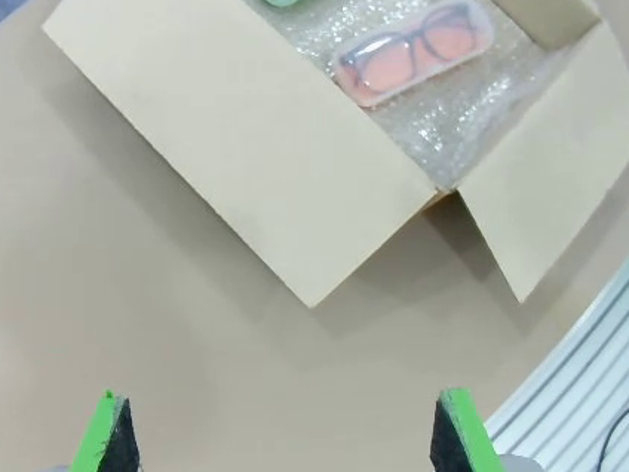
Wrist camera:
> Depth reading at the point at [595, 159]? Round it.
43 cm
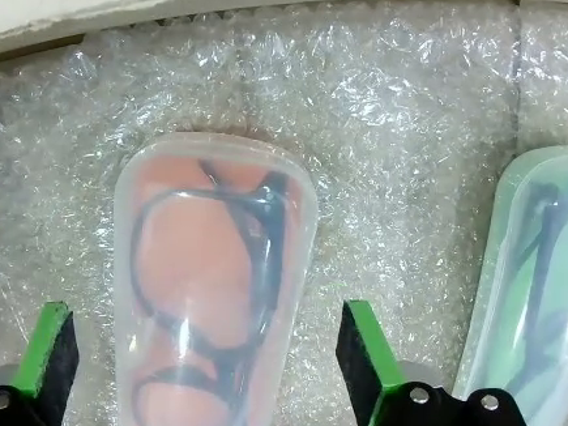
> Depth reading at the point at [445, 243]? Round it.
18 cm
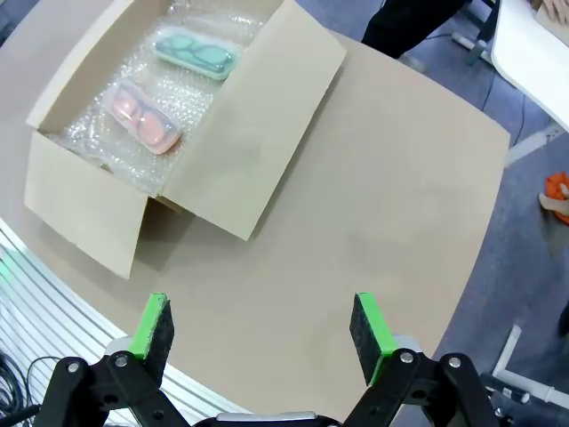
> Depth reading at the point at [273, 68]? Round it.
40 cm
